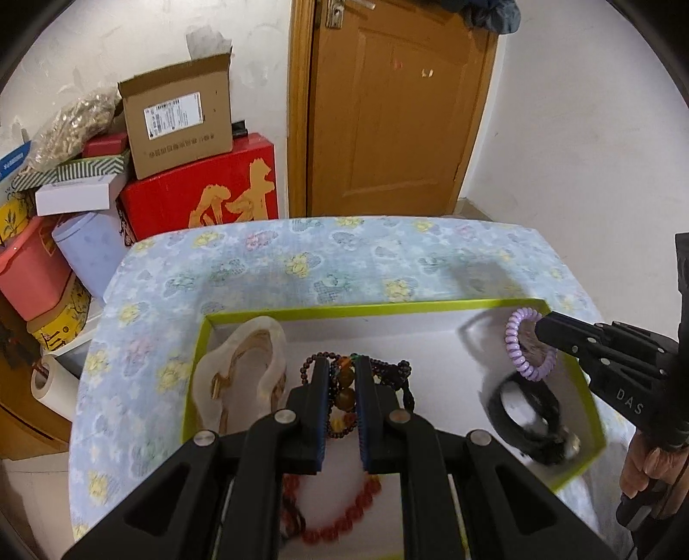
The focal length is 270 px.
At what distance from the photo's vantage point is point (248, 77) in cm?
50.4

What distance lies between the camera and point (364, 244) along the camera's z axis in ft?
0.870

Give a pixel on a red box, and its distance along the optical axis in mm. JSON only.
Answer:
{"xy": [202, 194], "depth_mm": 542}

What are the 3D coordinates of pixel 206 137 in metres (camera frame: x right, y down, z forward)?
(-0.301, -0.356, 0.462)

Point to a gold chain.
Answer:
(258, 345)

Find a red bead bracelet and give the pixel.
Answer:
[344, 519]

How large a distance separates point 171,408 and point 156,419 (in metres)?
0.015

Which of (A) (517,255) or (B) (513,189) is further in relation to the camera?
(B) (513,189)

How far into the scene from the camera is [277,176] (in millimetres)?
784

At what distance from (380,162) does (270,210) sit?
47.0cm

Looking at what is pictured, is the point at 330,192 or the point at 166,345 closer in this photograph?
the point at 166,345

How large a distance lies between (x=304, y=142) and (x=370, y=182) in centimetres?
31.9

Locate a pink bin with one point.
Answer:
(30, 276)

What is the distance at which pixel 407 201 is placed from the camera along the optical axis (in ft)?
3.658

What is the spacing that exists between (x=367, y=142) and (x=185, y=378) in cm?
89.5

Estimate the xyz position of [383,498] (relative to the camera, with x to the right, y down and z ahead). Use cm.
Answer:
(2.4, 11.6, 11.8)

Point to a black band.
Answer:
[523,407]

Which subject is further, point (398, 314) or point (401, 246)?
point (401, 246)

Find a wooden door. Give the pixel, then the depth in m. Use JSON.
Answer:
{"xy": [396, 108], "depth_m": 0.739}

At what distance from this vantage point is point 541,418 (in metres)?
0.143

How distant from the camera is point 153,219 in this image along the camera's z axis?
0.500 m

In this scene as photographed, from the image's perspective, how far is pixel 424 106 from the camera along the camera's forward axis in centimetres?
77.4

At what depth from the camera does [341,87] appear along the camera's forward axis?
23.98 inches
